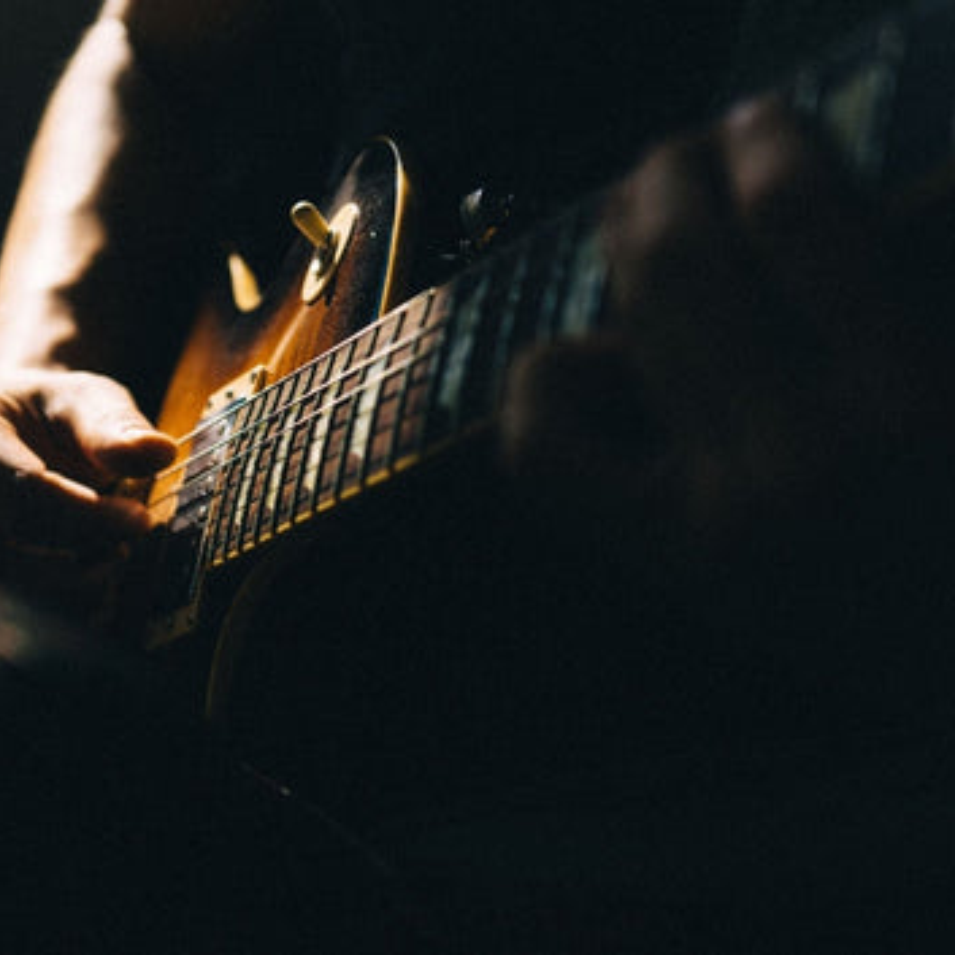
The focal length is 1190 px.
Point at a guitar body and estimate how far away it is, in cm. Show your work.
Location: (252, 366)
Opposite edges: (150, 642), (382, 139)
Size in the image = sqrt((382 - 150)^2 + (642 - 139)^2) = 554 px
Actual size: about 18.0 cm
Distance = focal length * actual size / size in the image = 1190 * 18.0 / 554 = 38.7 cm
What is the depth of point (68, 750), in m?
0.204
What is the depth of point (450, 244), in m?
0.373
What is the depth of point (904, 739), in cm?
28.1
